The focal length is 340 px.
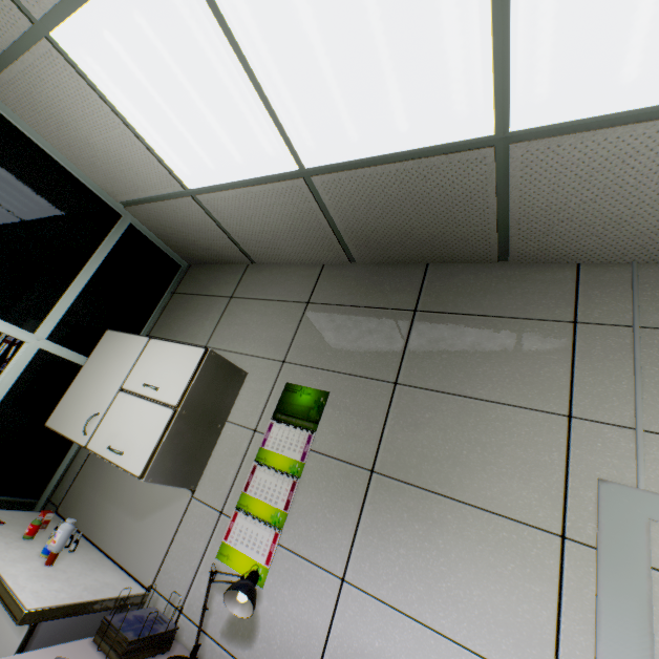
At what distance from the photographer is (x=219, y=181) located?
218 centimetres

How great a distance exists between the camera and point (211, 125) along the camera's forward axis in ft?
5.93

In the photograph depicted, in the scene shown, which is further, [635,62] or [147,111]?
[147,111]

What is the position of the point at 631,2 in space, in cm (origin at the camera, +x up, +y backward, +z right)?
(93, -95, 85)

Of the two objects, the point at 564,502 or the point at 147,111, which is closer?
the point at 564,502

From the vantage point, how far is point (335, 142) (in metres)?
1.65

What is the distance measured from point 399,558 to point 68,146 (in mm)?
3300

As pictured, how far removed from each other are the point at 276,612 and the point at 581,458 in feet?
5.09

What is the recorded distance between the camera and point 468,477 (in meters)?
1.55

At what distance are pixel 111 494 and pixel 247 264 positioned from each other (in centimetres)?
205

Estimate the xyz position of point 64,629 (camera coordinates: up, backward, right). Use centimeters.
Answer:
(-137, -154, -122)

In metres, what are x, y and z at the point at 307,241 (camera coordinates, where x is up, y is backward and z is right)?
(0.64, -2.46, -0.16)

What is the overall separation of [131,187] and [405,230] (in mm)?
2119

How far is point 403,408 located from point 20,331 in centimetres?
270

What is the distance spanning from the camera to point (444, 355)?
1.88m

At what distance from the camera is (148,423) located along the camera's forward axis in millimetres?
1975

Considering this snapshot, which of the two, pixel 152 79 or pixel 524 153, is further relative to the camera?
pixel 152 79

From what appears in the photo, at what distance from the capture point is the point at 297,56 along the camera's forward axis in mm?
1357

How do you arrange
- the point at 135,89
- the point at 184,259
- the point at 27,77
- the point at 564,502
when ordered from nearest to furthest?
the point at 564,502, the point at 135,89, the point at 27,77, the point at 184,259

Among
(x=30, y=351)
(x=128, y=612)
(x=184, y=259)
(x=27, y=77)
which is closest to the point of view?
(x=128, y=612)

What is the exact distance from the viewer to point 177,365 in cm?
212

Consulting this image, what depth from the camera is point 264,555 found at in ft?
5.70

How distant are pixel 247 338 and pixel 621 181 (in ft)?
7.57
